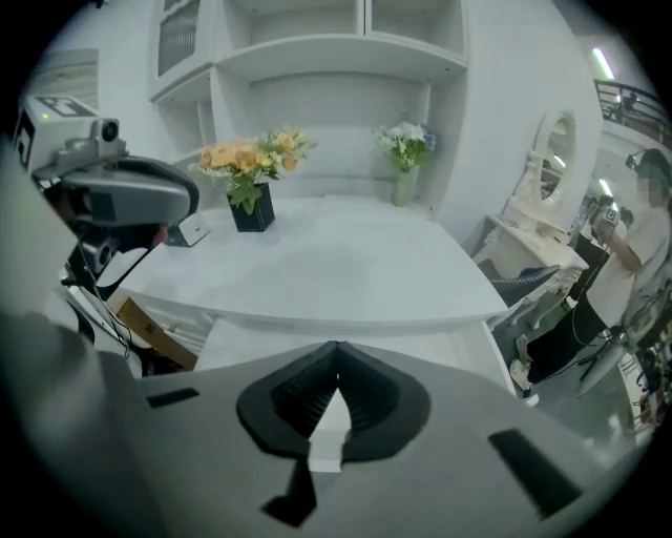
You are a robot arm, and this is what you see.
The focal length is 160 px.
Prompt: What's the range from the camera to pixel <200, 252>?
Response: 34.3 centimetres.

Prompt: Using depth, how far is the vase seen at <403, 189> from pixel <483, 294>?
Response: 44.0 centimetres.

Prompt: depth from camera for the vase seen at <403, 189>
Response: 53.2 centimetres.

Prompt: the depth at pixel <450, 230>?
Response: 80.2 centimetres.

Prompt: Is the distance from the camera to pixel <483, 294> greater than the distance to pixel <400, 321>? True or false?
Response: True.

